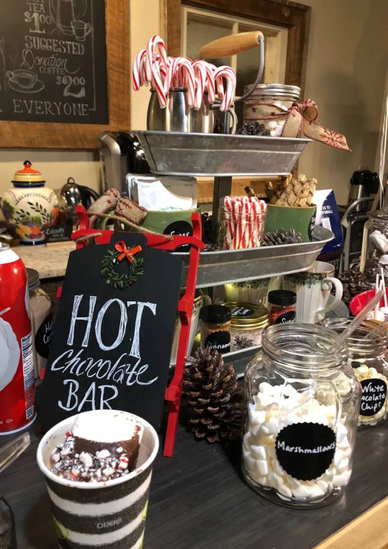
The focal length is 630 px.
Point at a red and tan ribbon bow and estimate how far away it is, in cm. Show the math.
Location: (296, 120)
Edges: (245, 104), (345, 138)
Apparent size = sqrt((345 - 245)^2 + (138 - 104)^2) = 106 px
Actual size: about 17.3 cm
Depth = focal length * actual size / apparent size = 630 * 17.3 / 106 = 102.8 cm
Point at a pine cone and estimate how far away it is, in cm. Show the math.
Location: (212, 396)
Edges: (203, 349), (221, 439)
Apparent size = sqrt((221 - 203)^2 + (439 - 349)^2) = 92 px
Actual size: about 12.5 cm
Depth = focal length * actual size / apparent size = 630 * 12.5 / 92 = 85.6 cm
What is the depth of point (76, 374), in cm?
83.4
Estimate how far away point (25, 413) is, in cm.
85.6
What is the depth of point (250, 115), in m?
1.021
